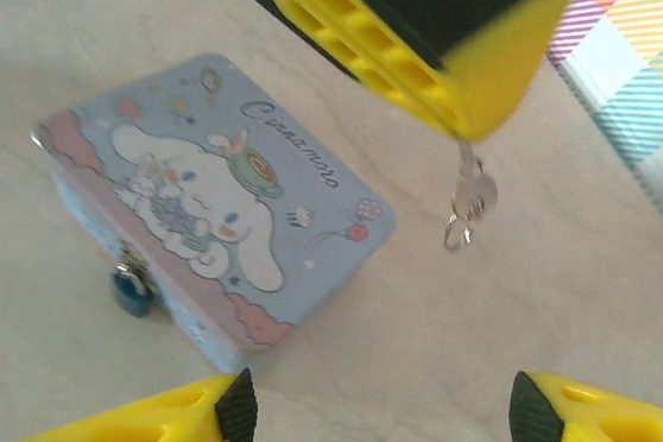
(1) Moving left or right — which one takes the gripper toward the padlock?
Solution: left
(2) How far should the padlock @ (x=132, y=288) move left/right, up/down and forward/back, in the camera's frame, to reach where the pale blue cartoon tin @ (x=215, y=203) is? [cm]
Solution: 4.9 to the right, 4.7 up, 0.5 back
